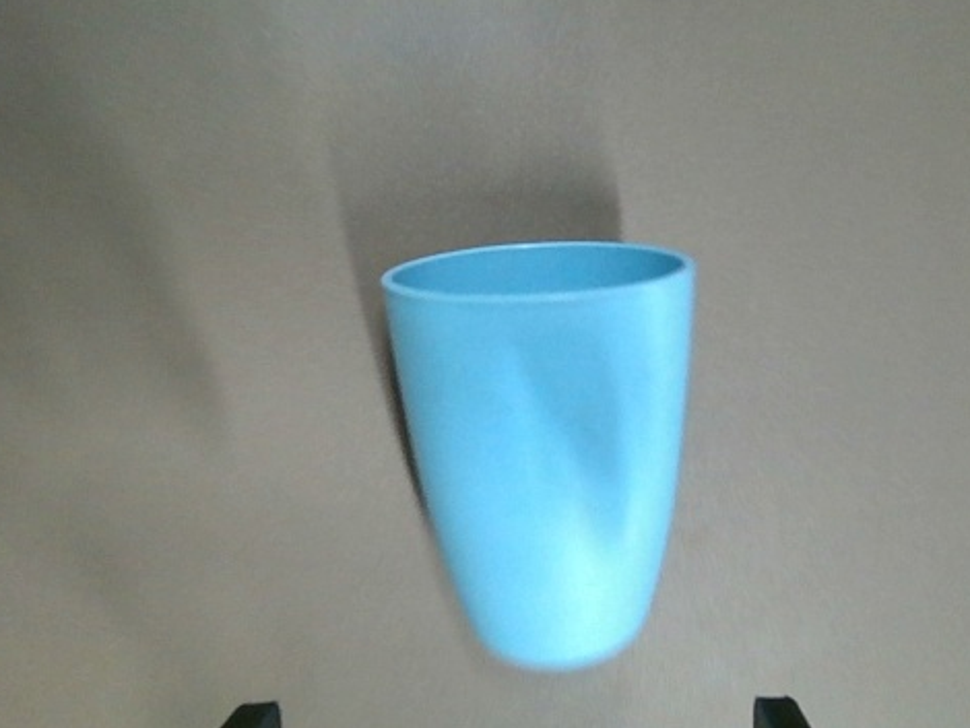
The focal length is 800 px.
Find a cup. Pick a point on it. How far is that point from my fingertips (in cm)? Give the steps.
Where the fingertips would meet: at (520, 712), depth ≈ 16.4 cm
Cup: at (541, 355), depth ≈ 19.7 cm
Ahead = object depth − fingertip depth = 19.7 − 16.4 = 3.3 cm
Right of the fingertips ≈ 0.3 cm
Down from the fingertips ≈ -7.6 cm
Total distance = √(ahead² + right² + down²) = √(3.3² + 0.3² + (-7.6)²) = 8.3 cm
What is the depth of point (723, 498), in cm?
26.8
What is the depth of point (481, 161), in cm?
22.7
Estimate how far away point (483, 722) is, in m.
0.28
